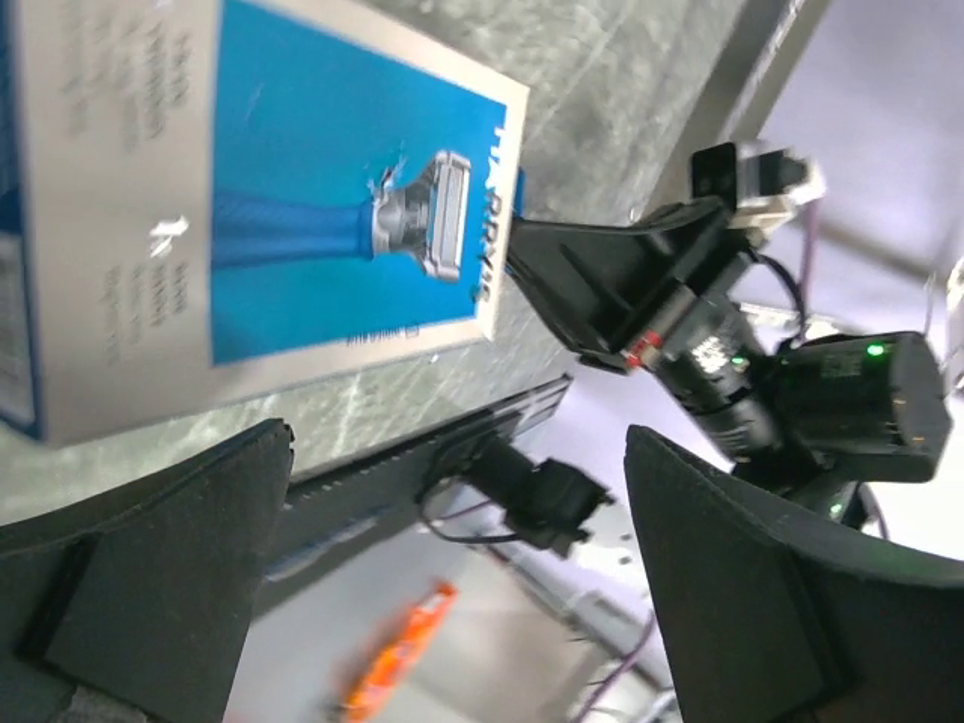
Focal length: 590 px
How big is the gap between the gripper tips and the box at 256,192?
8.3 cm

